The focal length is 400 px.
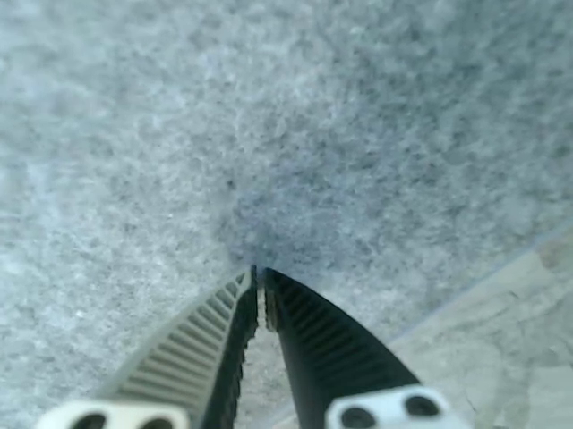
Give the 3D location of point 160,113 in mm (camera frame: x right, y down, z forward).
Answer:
(-27, -22, 89)

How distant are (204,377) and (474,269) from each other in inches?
3.38

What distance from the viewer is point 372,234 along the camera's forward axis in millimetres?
113

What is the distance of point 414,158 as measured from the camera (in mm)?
100

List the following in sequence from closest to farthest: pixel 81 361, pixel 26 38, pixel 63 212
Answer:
pixel 26 38
pixel 63 212
pixel 81 361

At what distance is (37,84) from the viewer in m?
0.084

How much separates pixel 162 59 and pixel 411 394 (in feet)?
0.263

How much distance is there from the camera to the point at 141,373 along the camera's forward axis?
0.082m

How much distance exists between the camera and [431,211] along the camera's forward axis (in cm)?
10.9

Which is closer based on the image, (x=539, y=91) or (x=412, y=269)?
(x=539, y=91)

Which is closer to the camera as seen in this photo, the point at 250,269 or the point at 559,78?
the point at 559,78

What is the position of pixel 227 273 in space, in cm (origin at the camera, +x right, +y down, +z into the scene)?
(-1.7, 1.7, 11.7)

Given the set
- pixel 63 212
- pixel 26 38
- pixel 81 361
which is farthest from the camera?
pixel 81 361

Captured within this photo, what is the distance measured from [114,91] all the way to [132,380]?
59 millimetres

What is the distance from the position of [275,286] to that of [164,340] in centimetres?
3.2

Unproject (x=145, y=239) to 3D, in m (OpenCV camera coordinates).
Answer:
(-0.037, 0.007, 0.108)

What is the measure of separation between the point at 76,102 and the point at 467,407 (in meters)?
0.180

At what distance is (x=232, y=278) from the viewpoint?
0.118 meters

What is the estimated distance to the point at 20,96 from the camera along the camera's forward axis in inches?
3.33

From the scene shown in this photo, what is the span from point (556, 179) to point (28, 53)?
4.97 inches

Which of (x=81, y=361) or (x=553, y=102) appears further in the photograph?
(x=81, y=361)

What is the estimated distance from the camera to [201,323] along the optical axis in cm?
9.5

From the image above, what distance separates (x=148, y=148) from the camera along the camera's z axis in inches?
3.68
